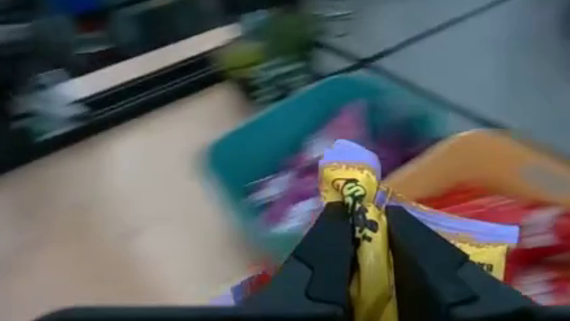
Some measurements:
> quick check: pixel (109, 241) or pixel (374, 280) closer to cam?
Pixel (374, 280)
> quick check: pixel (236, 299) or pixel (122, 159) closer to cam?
Pixel (236, 299)
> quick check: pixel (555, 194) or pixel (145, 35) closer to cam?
Pixel (555, 194)
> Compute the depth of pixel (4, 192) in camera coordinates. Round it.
Approximately 0.51 metres
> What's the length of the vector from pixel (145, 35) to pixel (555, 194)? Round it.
Approximately 2.28 metres
